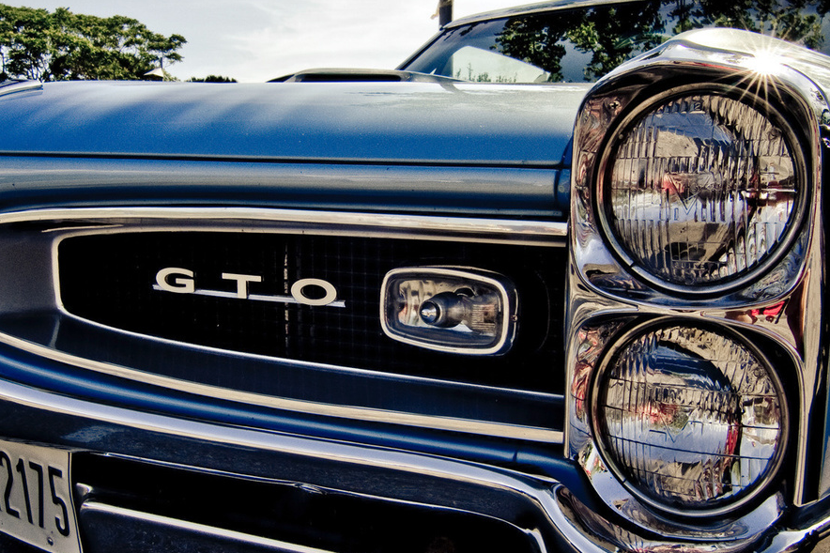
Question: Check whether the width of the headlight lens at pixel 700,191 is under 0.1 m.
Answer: No.

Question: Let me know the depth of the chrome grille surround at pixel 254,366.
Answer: Approximately 1.024 m.

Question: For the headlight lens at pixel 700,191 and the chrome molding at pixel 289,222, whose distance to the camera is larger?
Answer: The chrome molding.

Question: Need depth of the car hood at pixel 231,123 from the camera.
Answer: Approximately 0.998 m.

